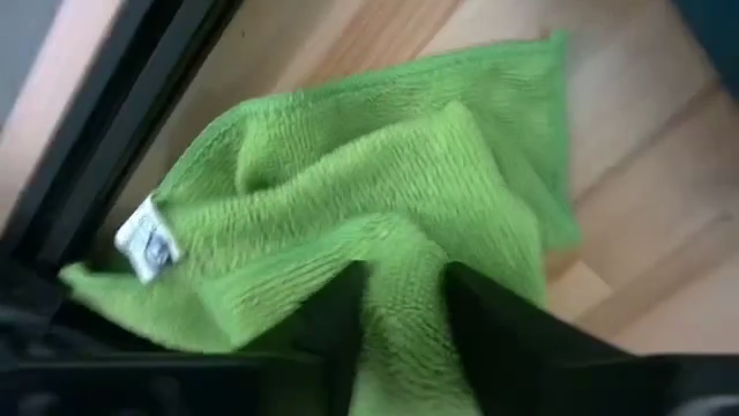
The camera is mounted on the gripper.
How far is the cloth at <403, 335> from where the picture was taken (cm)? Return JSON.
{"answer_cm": 9.7}

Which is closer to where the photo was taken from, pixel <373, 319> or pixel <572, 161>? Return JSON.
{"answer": "pixel <373, 319>"}

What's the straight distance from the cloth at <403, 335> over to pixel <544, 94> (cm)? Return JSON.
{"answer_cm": 8.8}

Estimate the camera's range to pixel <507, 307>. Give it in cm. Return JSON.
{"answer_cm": 7.5}

